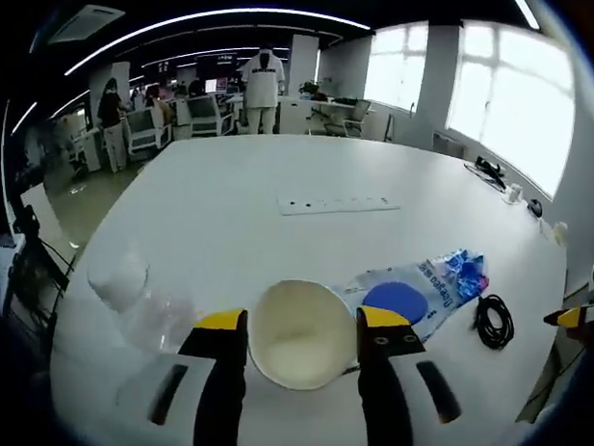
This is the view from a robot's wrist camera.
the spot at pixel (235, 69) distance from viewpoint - 2277 mm
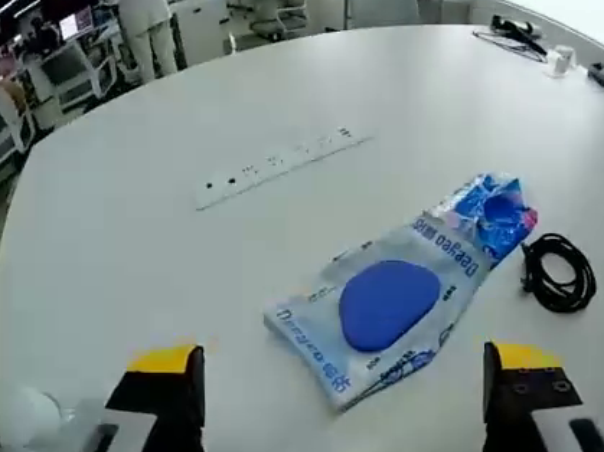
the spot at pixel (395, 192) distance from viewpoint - 380 mm
